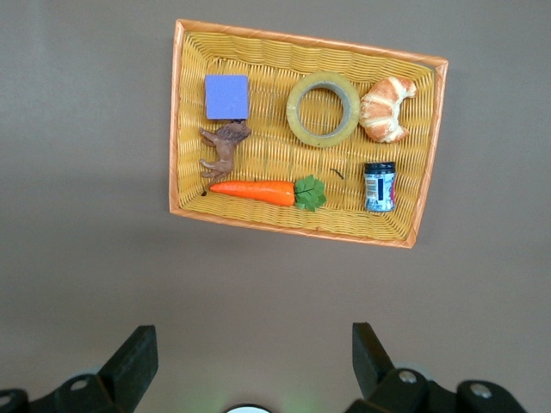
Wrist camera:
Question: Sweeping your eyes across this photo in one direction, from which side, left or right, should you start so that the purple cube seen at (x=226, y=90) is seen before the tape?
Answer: Left.

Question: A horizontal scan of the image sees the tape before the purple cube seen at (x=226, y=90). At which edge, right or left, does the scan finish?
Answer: Left.

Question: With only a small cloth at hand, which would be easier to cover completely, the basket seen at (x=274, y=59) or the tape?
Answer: The tape.

